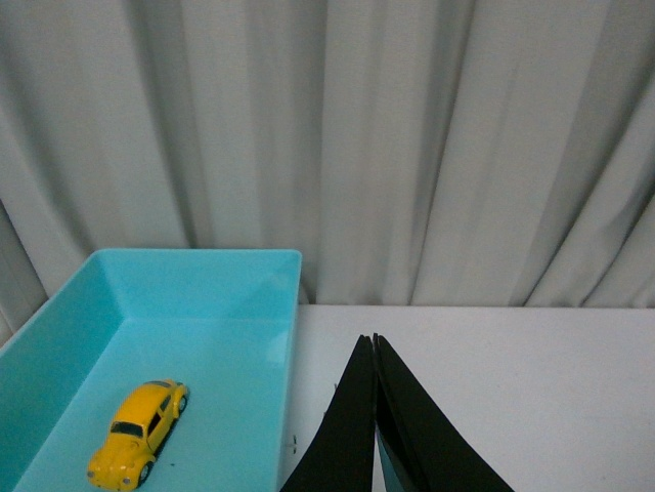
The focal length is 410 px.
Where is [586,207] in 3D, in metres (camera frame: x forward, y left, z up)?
(0.451, -0.289, 0.049)

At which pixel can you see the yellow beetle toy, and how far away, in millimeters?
[136, 449], 339 millimeters

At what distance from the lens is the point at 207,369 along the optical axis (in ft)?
1.485

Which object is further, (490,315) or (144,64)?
(490,315)

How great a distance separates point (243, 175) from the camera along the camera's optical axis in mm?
430

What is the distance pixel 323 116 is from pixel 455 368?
31.3 cm

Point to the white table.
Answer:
[532,390]

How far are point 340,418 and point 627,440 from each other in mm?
466

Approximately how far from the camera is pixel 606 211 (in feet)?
1.492

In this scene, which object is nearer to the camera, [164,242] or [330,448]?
[330,448]

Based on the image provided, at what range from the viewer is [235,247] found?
1.599ft

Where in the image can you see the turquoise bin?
[292,309]

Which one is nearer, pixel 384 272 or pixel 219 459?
pixel 219 459

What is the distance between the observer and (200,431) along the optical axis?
38.7 centimetres

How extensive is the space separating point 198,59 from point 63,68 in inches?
5.08

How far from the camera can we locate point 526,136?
40.3 centimetres

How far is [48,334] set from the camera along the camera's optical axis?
386 mm

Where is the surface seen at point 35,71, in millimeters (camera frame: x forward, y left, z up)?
(381, 275, 170)

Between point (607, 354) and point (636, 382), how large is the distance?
4.2cm

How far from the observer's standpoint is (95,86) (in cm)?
37.7
